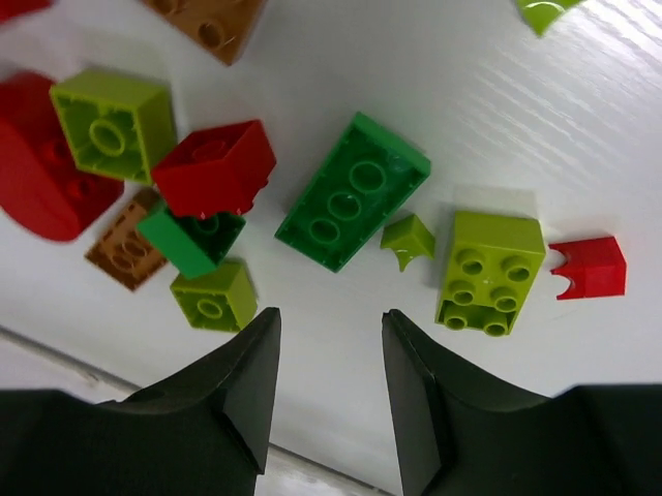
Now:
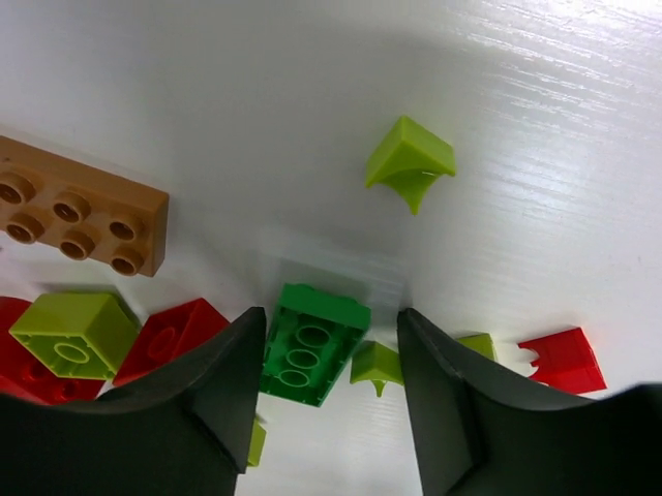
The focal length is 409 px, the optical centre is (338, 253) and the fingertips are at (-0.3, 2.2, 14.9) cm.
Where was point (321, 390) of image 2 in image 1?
[346, 250]
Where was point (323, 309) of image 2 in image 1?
[391, 144]
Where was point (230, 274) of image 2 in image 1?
[301, 93]
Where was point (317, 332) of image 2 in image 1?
[371, 173]
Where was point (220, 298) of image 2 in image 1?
[278, 123]
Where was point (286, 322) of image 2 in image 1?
[347, 151]
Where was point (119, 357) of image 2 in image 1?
[156, 156]
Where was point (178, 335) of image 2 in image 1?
[227, 148]
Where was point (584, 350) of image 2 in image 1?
[616, 255]
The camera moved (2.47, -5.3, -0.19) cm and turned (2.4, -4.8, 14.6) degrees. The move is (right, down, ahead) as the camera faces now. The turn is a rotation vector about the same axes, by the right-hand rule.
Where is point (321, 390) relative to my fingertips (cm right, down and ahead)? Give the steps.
Match in image 1: (346, 250)
Lens distortion: small
Without the rotation = (346, 250) rotated by (-2.4, 4.8, -14.6) degrees = (381, 261)
Shift in y = 261 - 390 = -129 px
Pixels from centre = 261 - 253 = 8 px
Depth = (focal length * move down - pixels from centre * move ahead) / shift = (409 * (-5.3) - 8 * (-0.19)) / (-129) = (-2167.7 - (-1.52)) / (-129) = -2166.18 / (-129) = 16.8 cm
Right of the camera = (x - centre x) * depth / focal length = (321 - 338) * 16.8 / 409 = -0.7 cm
Down from the camera = (y - centre y) * depth / focal length = (390 - 253) * 16.8 / 409 = 5.6 cm
From the fingertips = (right, down, depth) - fingertips = (-0.7, 5.6, 16.8) - (-0.3, 2.2, 14.9) = (-0.4, 3.4, 1.9) cm
If I closed now, would that point be between the fingertips? no
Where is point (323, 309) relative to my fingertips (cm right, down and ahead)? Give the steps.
Match in image 1: (391, 144)
Lens distortion: small
Without the rotation = (391, 144) rotated by (-2.4, 4.8, -14.6) degrees = (398, 147)
Shift in y = 147 - 309 = -162 px
Pixels from centre = 147 - 253 = -106 px
Depth = (focal length * move down - pixels from centre * move ahead) / shift = (409 * (-5.3) - (-106) * (-0.19)) / (-162) = (-2167.7 - 20.14) / (-162) = -2187.84 / (-162) = 13.5 cm
Right of the camera = (x - centre x) * depth / focal length = (323 - 338) * 13.5 / 409 = -0.5 cm
Down from the camera = (y - centre y) * depth / focal length = (309 - 253) * 13.5 / 409 = 1.8 cm
From the fingertips = (right, down, depth) - fingertips = (-0.5, 1.8, 13.5) - (-0.3, 2.2, 14.9) = (-0.2, -0.4, -1.4) cm
If I closed now, would that point be between the fingertips? maybe
